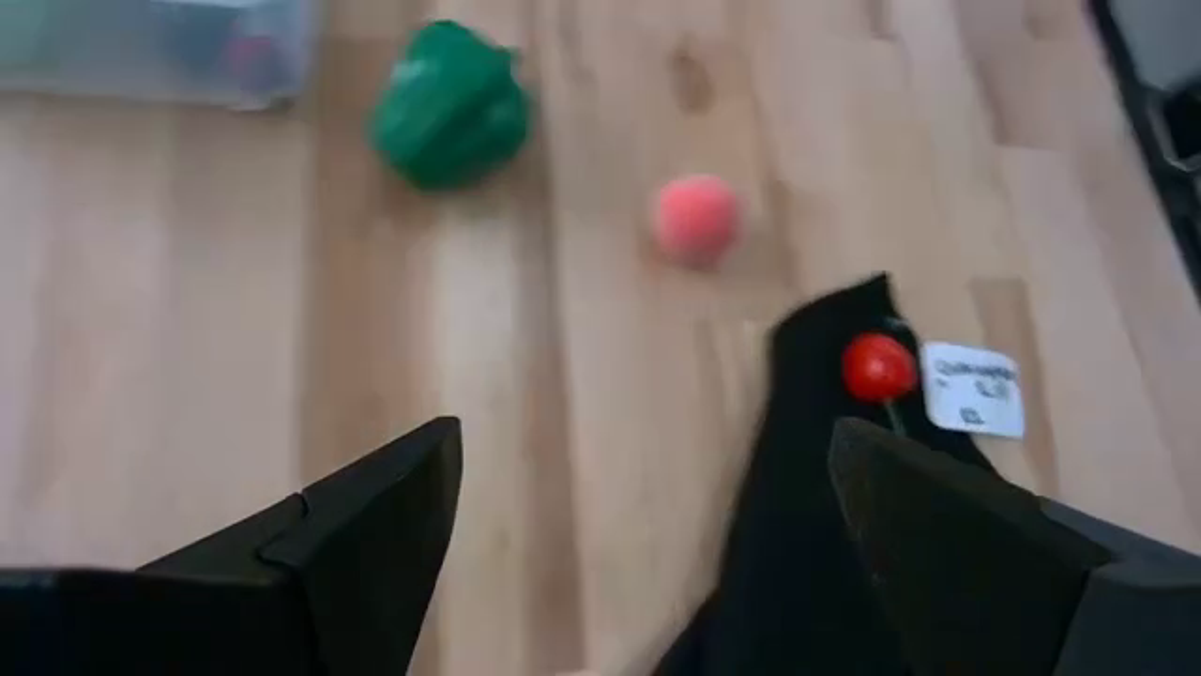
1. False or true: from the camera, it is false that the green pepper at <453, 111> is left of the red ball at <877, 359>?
false
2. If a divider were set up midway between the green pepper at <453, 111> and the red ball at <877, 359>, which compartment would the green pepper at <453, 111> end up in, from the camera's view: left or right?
left
